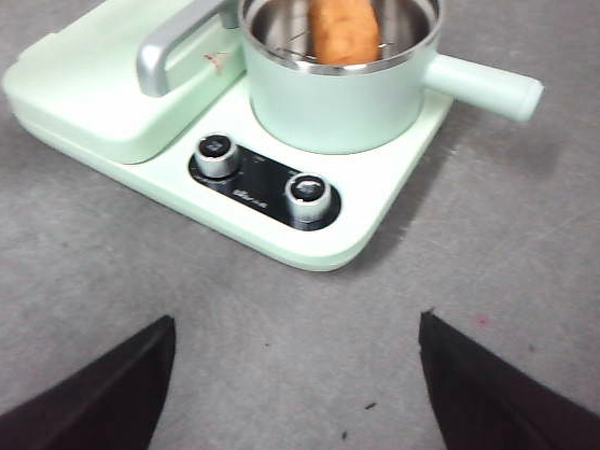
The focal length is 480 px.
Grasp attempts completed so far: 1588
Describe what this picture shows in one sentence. A pale green cooking appliance with a metal-lined pot and a silver-handled lid sits on a grey surface, with dark gripper fingers visible at the bottom.
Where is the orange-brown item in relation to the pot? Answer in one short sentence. The orange-brown item is inside the pot.
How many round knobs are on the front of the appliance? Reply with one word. Two
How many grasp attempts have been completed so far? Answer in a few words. 1588 grasp attempts
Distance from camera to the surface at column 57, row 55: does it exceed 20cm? yes
